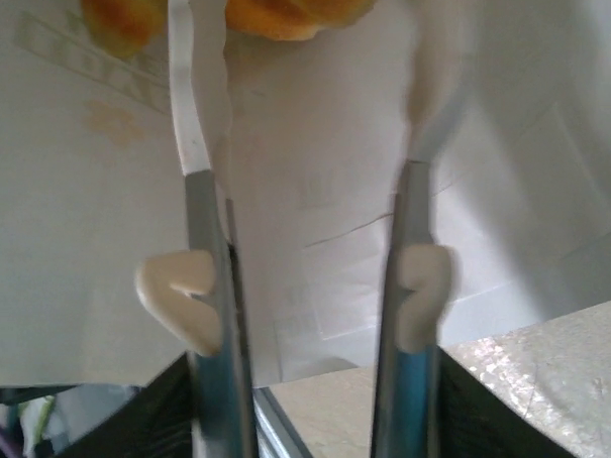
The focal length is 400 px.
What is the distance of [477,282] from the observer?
0.575ft

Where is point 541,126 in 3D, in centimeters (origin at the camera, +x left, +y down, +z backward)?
(-9.3, -4.0, -15.3)

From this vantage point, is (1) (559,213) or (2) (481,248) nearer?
(1) (559,213)

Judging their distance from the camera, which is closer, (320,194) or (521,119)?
(521,119)

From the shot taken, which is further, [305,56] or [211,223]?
[305,56]

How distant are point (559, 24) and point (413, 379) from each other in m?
0.15

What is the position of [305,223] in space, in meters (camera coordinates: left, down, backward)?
(0.000, -0.003, -0.224)

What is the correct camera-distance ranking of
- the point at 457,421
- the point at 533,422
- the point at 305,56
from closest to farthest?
the point at 457,421 < the point at 533,422 < the point at 305,56

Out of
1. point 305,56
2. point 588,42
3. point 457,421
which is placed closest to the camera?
point 457,421

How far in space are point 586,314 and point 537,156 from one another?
0.209ft

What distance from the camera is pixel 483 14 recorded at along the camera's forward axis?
0.16 metres

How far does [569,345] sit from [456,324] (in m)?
0.04

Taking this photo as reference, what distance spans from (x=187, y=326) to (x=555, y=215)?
14.6 centimetres

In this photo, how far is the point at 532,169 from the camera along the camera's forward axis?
0.16m

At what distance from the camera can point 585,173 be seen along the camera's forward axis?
5.74 inches

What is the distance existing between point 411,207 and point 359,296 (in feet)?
0.43

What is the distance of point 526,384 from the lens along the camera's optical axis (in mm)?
167

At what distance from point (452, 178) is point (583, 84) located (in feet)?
0.19

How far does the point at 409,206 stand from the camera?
87mm

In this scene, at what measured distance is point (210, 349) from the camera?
0.246ft

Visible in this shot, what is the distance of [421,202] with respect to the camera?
0.09m

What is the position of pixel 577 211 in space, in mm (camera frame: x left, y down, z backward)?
(-103, -7, -149)

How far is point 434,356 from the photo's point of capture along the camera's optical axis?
0.244ft
